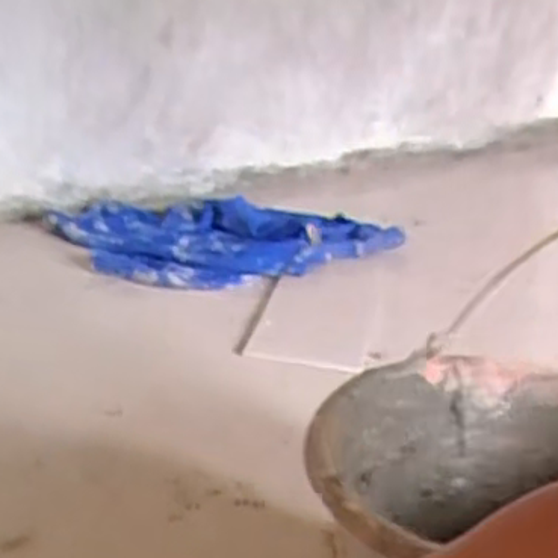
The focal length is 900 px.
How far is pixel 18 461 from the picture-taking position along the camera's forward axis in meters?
0.89

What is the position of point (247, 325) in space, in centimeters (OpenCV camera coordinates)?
(-4.6, 6.8, 130.6)

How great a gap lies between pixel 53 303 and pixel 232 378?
1.088ft

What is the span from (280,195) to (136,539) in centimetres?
139.4

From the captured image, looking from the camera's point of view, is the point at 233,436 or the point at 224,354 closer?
the point at 233,436

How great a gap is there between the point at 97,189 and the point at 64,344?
0.60m

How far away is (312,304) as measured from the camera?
1.43m

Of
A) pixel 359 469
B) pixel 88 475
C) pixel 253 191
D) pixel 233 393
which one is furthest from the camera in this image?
pixel 253 191

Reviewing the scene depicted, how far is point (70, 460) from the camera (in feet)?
2.97

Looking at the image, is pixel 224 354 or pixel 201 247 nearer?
pixel 224 354

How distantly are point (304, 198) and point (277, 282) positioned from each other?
0.80 metres

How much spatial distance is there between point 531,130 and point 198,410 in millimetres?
1847

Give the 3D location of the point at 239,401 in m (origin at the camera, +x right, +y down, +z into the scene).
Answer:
(-0.049, 0.152, 1.123)

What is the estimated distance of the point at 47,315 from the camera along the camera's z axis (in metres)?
1.30

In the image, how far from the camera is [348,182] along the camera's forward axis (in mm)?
2211

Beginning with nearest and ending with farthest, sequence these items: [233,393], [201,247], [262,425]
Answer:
[262,425], [233,393], [201,247]

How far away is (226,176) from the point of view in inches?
77.91

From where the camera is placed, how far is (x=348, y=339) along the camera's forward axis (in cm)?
141.0

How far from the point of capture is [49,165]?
1.67m

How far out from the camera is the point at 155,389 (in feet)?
3.68

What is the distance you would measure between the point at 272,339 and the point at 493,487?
577 millimetres

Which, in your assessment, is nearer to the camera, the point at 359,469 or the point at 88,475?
the point at 359,469

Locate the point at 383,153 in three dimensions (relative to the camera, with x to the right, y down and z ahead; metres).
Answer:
(0.257, -0.310, 2.223)
